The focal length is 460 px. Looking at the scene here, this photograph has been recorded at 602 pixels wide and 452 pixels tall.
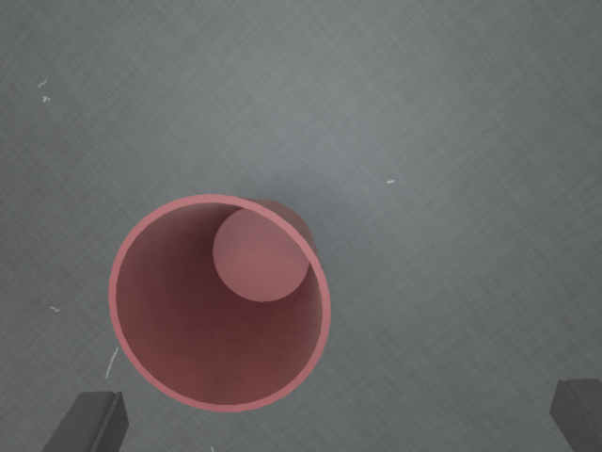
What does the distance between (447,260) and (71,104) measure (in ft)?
0.745

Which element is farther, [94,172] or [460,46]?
[94,172]

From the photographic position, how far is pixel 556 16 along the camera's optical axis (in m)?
0.225

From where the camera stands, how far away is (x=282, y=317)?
239 mm

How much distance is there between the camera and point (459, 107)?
0.238 meters

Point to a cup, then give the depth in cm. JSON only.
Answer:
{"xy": [221, 300], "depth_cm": 25.3}

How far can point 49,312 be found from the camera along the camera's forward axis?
28.7 centimetres

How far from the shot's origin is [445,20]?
0.759 ft

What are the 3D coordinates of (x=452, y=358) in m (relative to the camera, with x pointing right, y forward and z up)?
(0.086, 0.262, -0.075)

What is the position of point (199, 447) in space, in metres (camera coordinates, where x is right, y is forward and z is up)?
(-0.064, 0.292, -0.140)

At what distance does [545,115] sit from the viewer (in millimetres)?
234

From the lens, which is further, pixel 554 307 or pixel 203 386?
pixel 554 307

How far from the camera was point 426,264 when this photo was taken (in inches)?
10.02

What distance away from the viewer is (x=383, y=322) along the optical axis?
263 mm

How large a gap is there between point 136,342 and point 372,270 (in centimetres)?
12.9

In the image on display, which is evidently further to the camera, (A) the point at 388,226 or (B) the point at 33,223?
(B) the point at 33,223

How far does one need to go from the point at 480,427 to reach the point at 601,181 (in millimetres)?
152

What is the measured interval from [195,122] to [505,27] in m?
0.167
